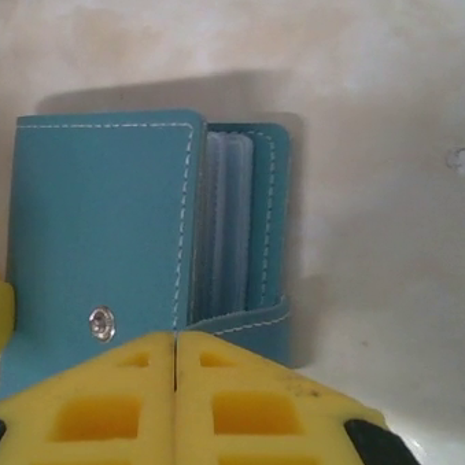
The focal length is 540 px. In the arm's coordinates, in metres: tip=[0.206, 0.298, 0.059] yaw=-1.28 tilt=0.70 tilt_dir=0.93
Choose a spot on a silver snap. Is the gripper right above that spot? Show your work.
Silver snap: at (102, 325)
Where the gripper would land: (238, 325)
Offset right in the image ≈ -0.032 m
Offset up in the image ≈ -0.002 m
Image right, in the arm's axes = (cos(yaw), sin(yaw)) = (cos(-1.28), sin(-1.28)) = (0.287, -0.958)
Image up, in the arm's axes = (-sin(yaw), cos(yaw)) = (0.958, 0.287)
Move = offset right × image right + offset up × image up = -0.032 × (0.287, -0.958) + (-0.002) × (0.958, 0.287) = (-0.011, 0.030) m
Target = tip + move = (0.206, 0.298) + (-0.011, 0.030) = (0.195, 0.328) m
Length of the move = √((-0.011)² + 0.030²) = 0.032 m
Lined up (within 0.02 m)? 0.032 ≥ 0.02, so no
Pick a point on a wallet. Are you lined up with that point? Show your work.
Wallet: at (148, 216)
Where the gripper would land: (238, 325)
Offset right in the image ≈ -0.018 m
Offset up in the image ≈ 0.024 m
Image right, in the arm's axes = (cos(yaw), sin(yaw)) = (cos(-1.28), sin(-1.28)) = (0.287, -0.958)
Image up, in the arm's axes = (-sin(yaw), cos(yaw)) = (0.958, 0.287)
Move = offset right × image right + offset up × image up = -0.018 × (0.287, -0.958) + 0.024 × (0.958, 0.287) = (0.018, 0.024) m
Target = tip + move = (0.206, 0.298) + (0.018, 0.024) = (0.224, 0.322) m
Length of the move = √(0.018² + 0.024²) = 0.030 m
Lined up (within 0.02 m)? 0.030 ≥ 0.02, so no
